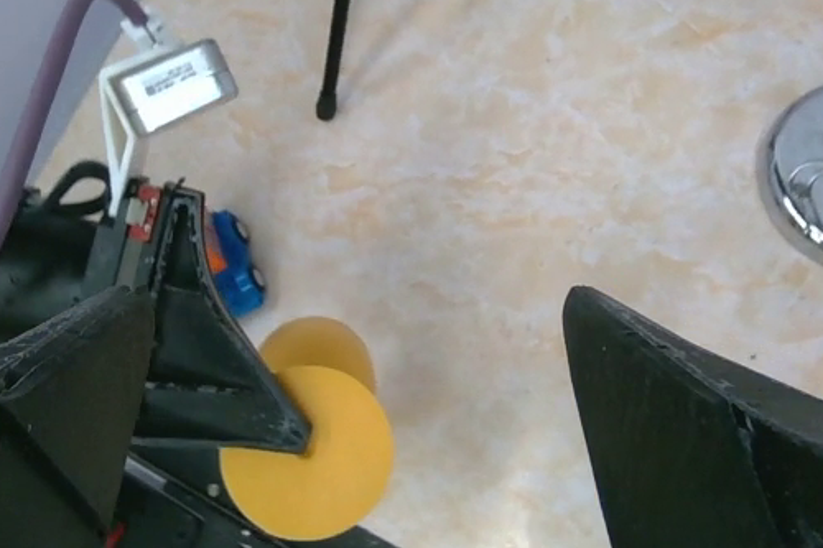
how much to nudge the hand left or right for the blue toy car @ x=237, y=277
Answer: left by 10.4 cm
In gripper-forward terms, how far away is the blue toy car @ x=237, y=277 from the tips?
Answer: 24.9 cm
